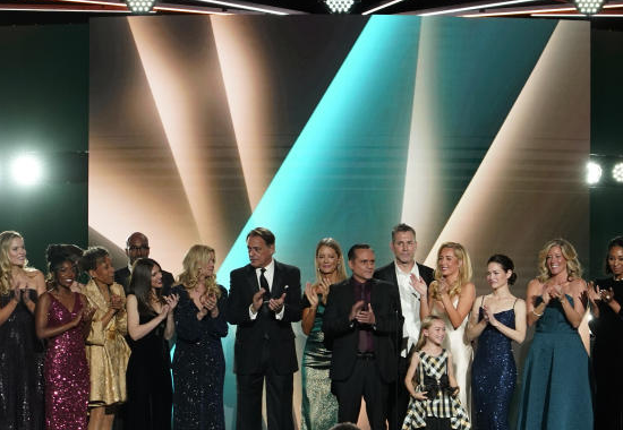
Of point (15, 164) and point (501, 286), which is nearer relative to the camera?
point (501, 286)

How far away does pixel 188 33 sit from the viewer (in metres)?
21.6

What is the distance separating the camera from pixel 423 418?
17.8 m

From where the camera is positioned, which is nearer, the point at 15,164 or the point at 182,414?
the point at 182,414

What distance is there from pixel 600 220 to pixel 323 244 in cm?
592

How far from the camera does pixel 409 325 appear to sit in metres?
18.9

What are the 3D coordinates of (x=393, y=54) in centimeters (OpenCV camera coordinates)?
(61, -119, 2154)

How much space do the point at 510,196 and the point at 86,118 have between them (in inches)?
180

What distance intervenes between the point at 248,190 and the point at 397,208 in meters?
1.10

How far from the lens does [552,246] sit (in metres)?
18.3

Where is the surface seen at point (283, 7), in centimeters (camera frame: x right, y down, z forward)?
(-23, -170, 2374)

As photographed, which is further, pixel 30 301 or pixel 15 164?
pixel 15 164

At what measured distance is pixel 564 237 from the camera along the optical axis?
2139 centimetres

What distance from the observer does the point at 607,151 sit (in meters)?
24.3

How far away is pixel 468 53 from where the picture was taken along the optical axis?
852 inches

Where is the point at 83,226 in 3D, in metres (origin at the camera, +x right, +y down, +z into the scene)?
(-1.91, 0.10, 24.25)

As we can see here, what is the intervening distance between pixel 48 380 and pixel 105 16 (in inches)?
174

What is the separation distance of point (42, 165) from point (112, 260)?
3691mm

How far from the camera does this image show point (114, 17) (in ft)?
70.5

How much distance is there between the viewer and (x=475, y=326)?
18.2 metres

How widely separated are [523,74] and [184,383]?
177 inches
